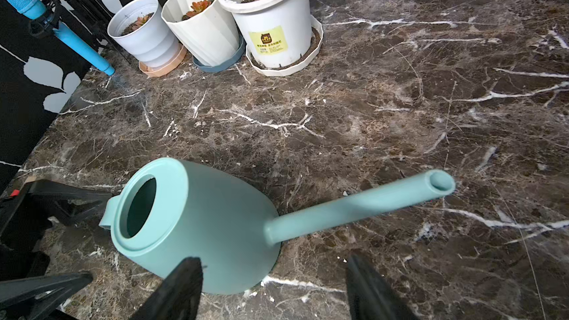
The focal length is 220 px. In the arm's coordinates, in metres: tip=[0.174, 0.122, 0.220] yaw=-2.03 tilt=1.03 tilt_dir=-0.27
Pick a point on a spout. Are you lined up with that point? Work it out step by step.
Spout: at (427, 186)
Spot straight below the gripper: (324, 276)
Gap right in the image ≈ 0.095 m
Gap up in the image ≈ 0.053 m
Image right, in the arm's axes = (cos(yaw), sin(yaw)) = (cos(-2.03), sin(-2.03)) = (-0.443, -0.896)
Image up, in the arm's axes = (-sin(yaw), cos(yaw)) = (0.896, -0.443)
Move = gap right × image right + gap up × image up = 0.095 × (-0.443, -0.896) + 0.053 × (0.896, -0.443) = (0.005, -0.109) m
New position = tip + move = (0.174, 0.122) + (0.005, -0.109) = (0.179, 0.013) m
Length of the move = √(0.005² + (-0.109)²) = 0.109 m
Lined up (within 0.02 m)? 0.109 ≥ 0.02, so no
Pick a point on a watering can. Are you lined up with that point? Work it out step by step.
Watering can: at (183, 210)
Spot straight below the gripper: (324, 276)
Gap right in the image ≈ -0.086 m
Gap up in the image ≈ 0.038 m
Image right, in the arm's axes = (cos(yaw), sin(yaw)) = (cos(-2.03), sin(-2.03)) = (-0.443, -0.896)
Image up, in the arm's axes = (-sin(yaw), cos(yaw)) = (0.896, -0.443)
Move = gap right × image right + gap up × image up = -0.086 × (-0.443, -0.896) + 0.038 × (0.896, -0.443) = (0.072, 0.060) m
New position = tip + move = (0.174, 0.122) + (0.072, 0.060) = (0.246, 0.182) m
Length of the move = √(0.072² + 0.060²) = 0.094 m
Lined up (within 0.02 m)? 0.094 ≥ 0.02, so no
